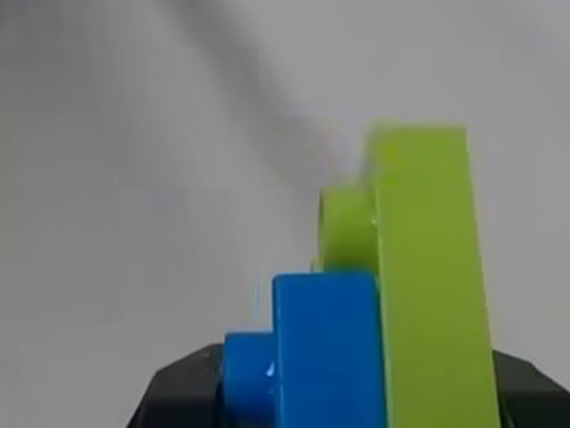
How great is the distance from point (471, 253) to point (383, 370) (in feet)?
0.050

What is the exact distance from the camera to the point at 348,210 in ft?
0.305

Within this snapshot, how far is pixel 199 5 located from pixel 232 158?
47 mm

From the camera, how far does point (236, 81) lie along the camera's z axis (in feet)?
0.635

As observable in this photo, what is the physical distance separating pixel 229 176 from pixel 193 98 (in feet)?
0.076

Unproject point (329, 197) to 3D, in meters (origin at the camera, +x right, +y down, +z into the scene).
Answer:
(0.005, -0.002, 0.096)

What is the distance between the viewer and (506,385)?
0.271 ft

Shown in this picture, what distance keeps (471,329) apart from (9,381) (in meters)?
0.096

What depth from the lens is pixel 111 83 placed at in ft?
0.629

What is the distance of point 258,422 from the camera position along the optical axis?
0.264 ft

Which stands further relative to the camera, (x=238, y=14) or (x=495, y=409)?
(x=238, y=14)

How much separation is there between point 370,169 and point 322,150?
9.0 cm

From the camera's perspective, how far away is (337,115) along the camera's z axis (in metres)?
0.189

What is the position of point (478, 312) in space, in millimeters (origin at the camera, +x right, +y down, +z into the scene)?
(19, 10, 82)

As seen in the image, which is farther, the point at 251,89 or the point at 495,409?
the point at 251,89

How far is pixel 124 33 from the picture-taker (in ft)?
0.659

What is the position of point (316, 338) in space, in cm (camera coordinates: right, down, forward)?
(0.3, 1.2, 8.2)

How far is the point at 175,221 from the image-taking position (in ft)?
0.559

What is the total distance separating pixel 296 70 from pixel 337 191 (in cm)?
10.4

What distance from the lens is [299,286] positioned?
8.5 cm
